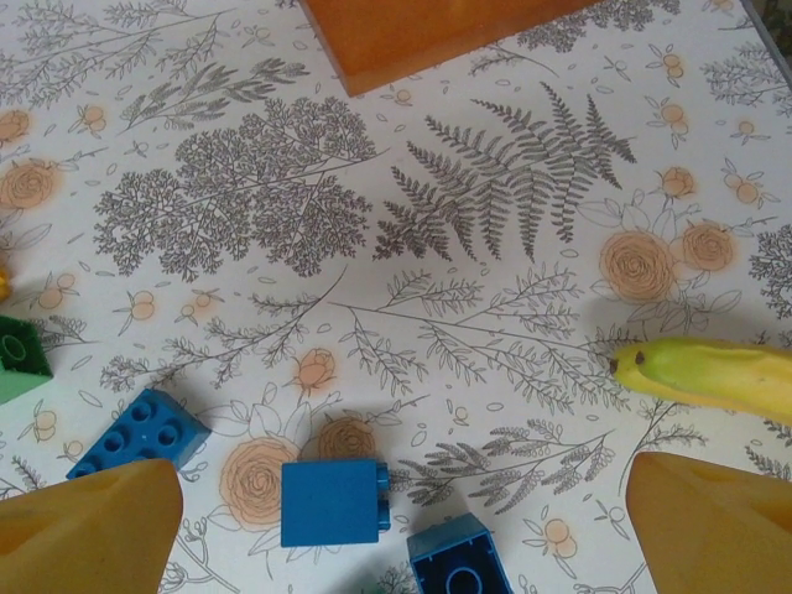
Which side of the blue lego near (331, 504) would I tap, left or right as seen in the image, to move it farther from the blue brick near (452, 556)?

right

Horizontally in the camera view, the space between the banana near (699, 371) and the blue brick near (452, 556) lies on which side of the blue brick near (452, 556), left or right?

right

